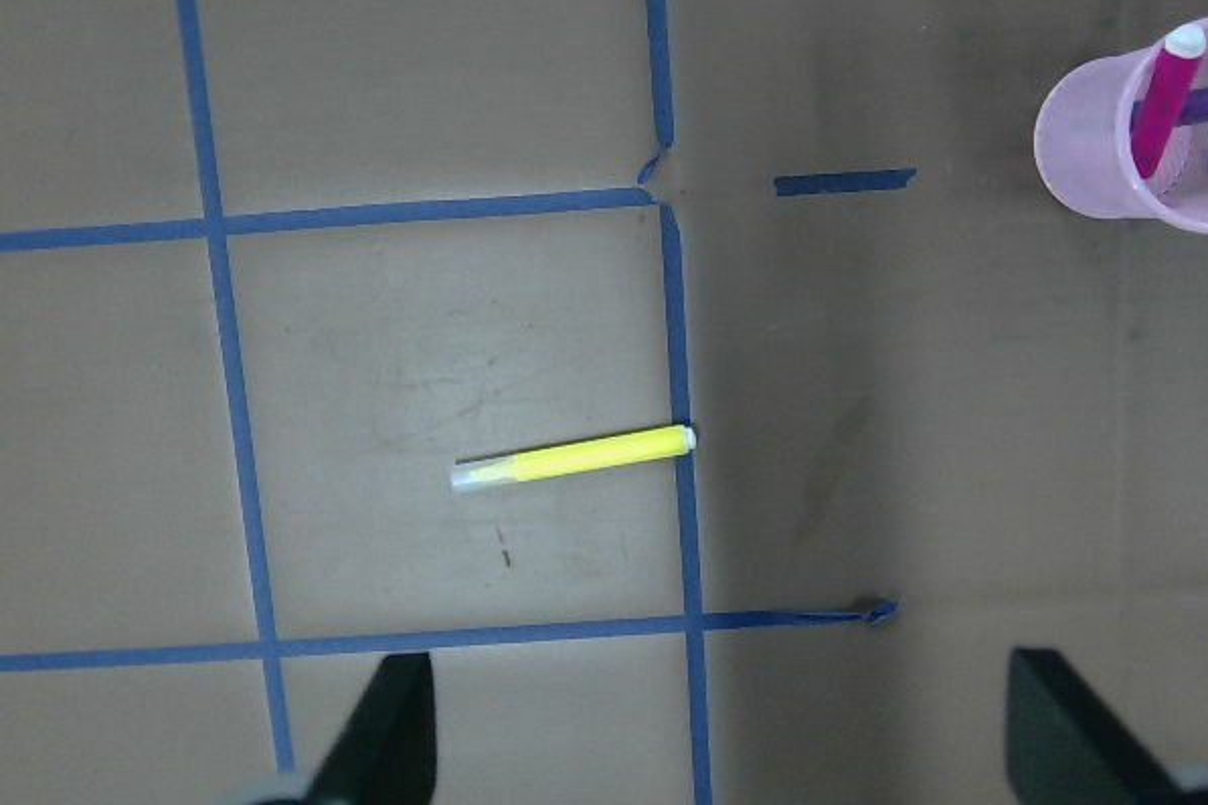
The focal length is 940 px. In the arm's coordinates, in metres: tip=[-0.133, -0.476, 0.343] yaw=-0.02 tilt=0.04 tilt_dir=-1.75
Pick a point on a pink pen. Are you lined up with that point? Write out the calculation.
Pink pen: pixel (1180, 55)
Where the gripper would land: (679, 340)
Error right in the picture: about 0.198 m
Error up in the picture: about 0.131 m
Picture right, in the arm's axes = (cos(yaw), sin(yaw)) = (cos(-0.02), sin(-0.02)) = (1.000, -0.020)
Picture up, in the arm's axes = (-sin(yaw), cos(yaw)) = (0.020, 1.000)
Move = error right * picture right + error up * picture up = 0.198 * (1.000, -0.020) + 0.131 * (0.020, 1.000) = (0.201, 0.127) m
Goal = tip + move = (-0.133, -0.476) + (0.201, 0.127) = (0.068, -0.349) m
Length of the move = sqrt(0.201^2 + 0.127^2) = 0.238 m
Lined up (within 0.02 m)? 0.238 >= 0.02, so no
